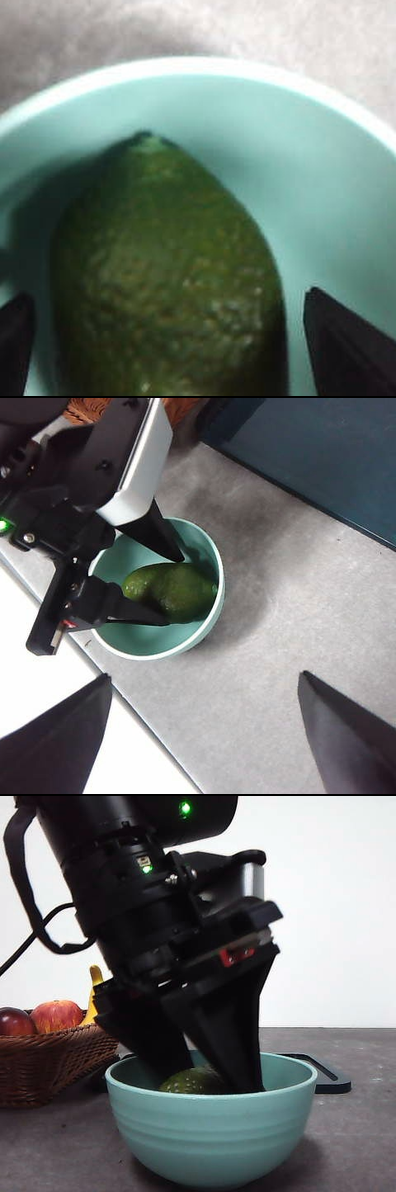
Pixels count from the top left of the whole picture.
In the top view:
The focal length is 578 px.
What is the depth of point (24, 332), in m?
0.114
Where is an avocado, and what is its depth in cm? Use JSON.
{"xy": [169, 302], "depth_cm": 10.2}
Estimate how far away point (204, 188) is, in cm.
11.9
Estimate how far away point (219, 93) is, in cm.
11.6
